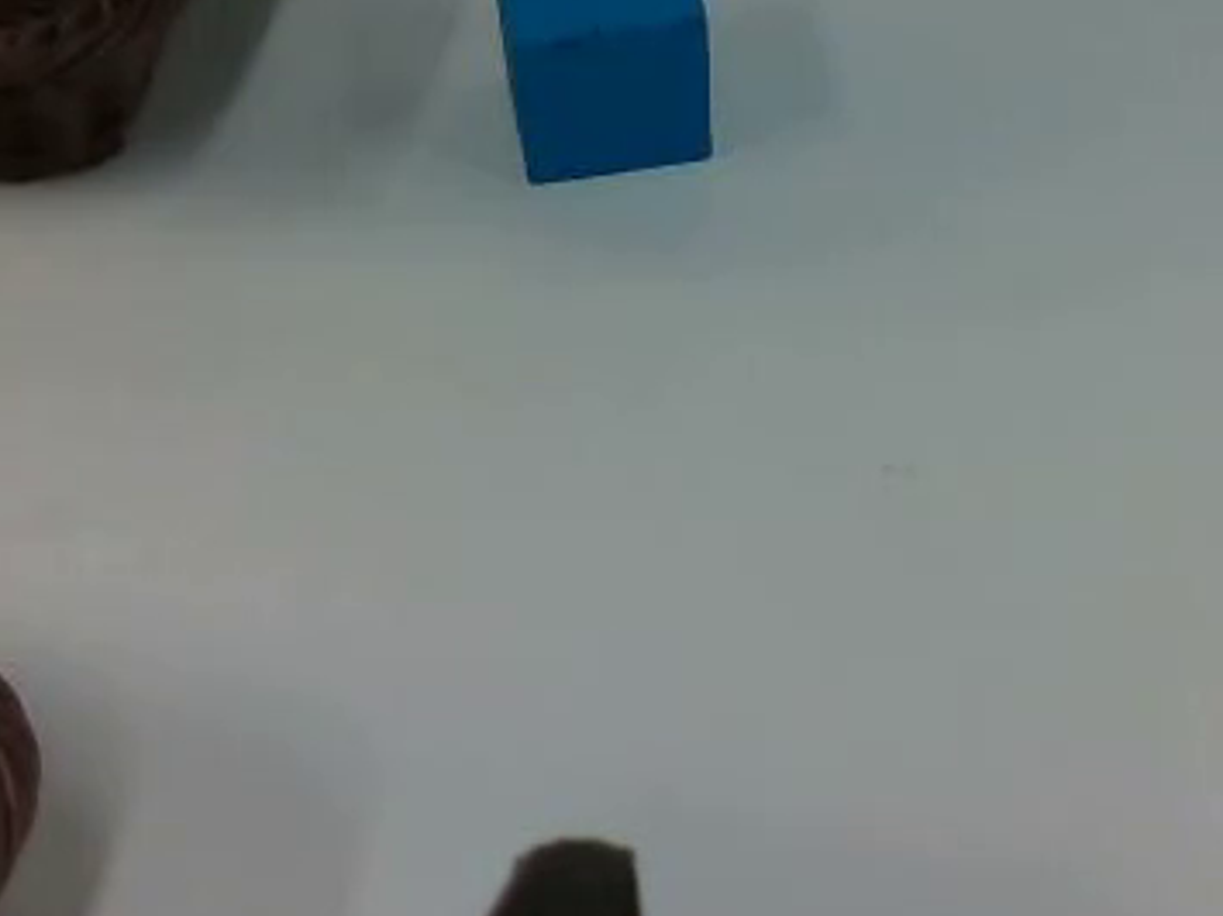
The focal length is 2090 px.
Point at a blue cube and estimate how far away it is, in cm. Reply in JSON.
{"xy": [604, 12], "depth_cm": 51.5}
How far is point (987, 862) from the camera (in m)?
0.420
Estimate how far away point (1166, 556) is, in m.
0.469
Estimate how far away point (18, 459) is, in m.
0.491
